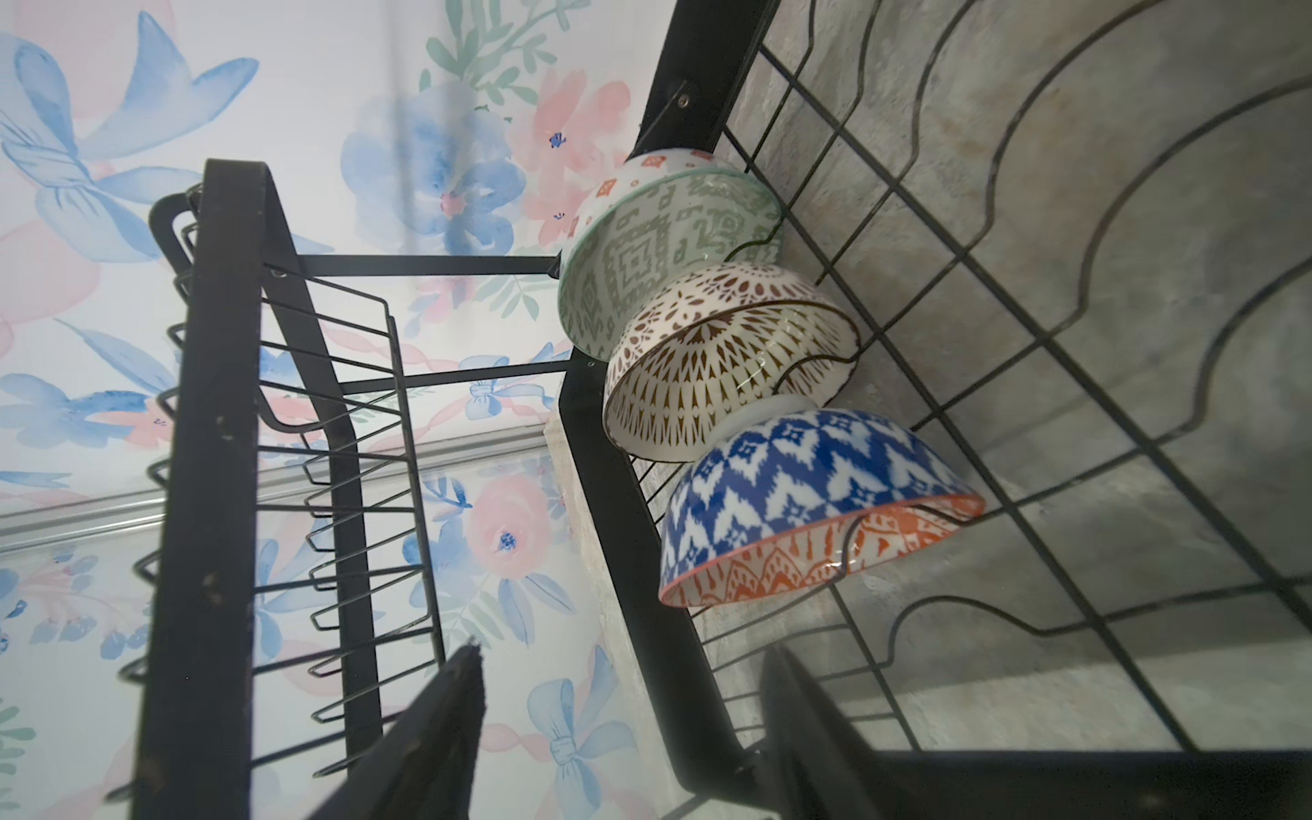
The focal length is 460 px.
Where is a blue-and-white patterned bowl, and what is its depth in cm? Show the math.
Pixel: (817, 471)
Edge pixels: (663, 543), (937, 455)
Size in pixels = √((937 − 663)² + (543 − 455)²) = 288 px
Physical size ≈ 9.1 cm
Depth = focal length × physical size ÷ size in pixels = 460 × 9.1 ÷ 288 = 14.5 cm
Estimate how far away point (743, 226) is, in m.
0.228
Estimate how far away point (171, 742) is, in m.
0.086
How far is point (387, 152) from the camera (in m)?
0.334
